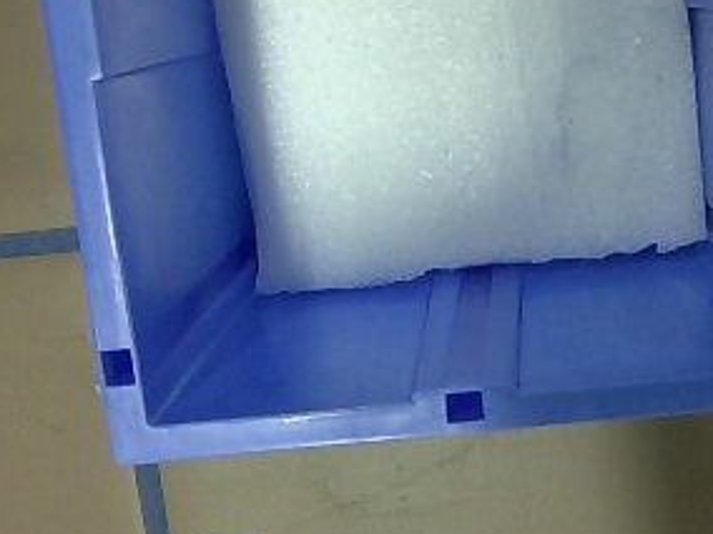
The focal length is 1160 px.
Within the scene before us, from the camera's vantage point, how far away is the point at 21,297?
0.487 m

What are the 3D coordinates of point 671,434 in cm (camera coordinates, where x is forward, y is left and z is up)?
(46.8, -12.7, -6.9)

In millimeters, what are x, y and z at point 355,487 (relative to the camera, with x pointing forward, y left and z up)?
(491, 0, -90)

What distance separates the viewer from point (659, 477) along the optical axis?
1.555 feet

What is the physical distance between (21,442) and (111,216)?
0.204 meters

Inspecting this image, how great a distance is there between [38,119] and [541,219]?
0.198 m

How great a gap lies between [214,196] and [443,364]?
0.358 feet

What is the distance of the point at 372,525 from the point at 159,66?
222mm

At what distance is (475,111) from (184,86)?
0.333 feet

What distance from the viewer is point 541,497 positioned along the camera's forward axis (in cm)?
48.2

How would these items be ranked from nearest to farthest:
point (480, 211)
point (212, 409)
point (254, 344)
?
point (212, 409), point (254, 344), point (480, 211)

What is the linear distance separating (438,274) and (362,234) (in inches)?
1.26

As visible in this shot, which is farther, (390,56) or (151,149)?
(390,56)

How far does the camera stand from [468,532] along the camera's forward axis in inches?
19.29

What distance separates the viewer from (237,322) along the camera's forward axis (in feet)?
1.360

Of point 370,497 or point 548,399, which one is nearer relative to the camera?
point 548,399

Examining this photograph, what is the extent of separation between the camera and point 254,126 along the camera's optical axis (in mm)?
424

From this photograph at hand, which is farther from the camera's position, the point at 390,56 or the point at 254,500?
the point at 254,500

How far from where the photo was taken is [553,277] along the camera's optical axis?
41.6 centimetres

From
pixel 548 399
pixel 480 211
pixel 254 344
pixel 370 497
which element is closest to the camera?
pixel 548 399

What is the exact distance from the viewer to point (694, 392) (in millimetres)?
319

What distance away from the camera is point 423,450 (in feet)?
1.585

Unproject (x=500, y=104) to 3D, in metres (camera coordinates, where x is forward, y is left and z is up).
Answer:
(0.412, -0.051, 0.058)
